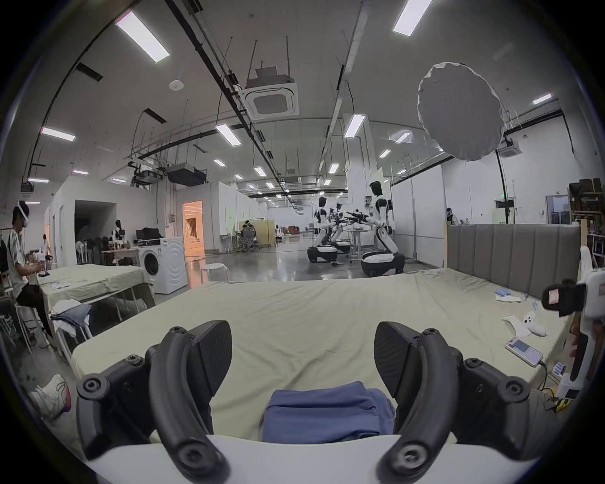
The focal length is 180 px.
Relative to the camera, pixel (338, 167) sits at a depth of 751.7 cm.
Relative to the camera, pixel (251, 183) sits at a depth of 837.8 cm.
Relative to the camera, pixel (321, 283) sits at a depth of 114.9 cm.
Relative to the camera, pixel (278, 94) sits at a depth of 247.5 cm.
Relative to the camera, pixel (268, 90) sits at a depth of 234.4 cm.
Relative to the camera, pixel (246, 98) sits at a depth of 246.2 cm.
